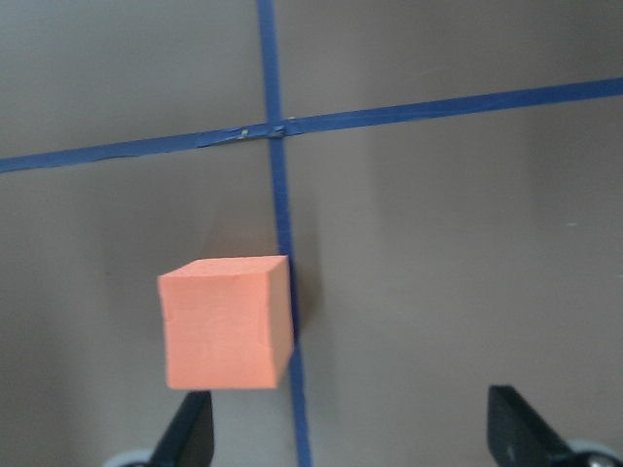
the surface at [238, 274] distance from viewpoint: 233 mm
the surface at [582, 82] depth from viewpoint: 261 mm
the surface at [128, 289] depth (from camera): 303 mm
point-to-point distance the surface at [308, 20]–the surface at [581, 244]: 213 mm
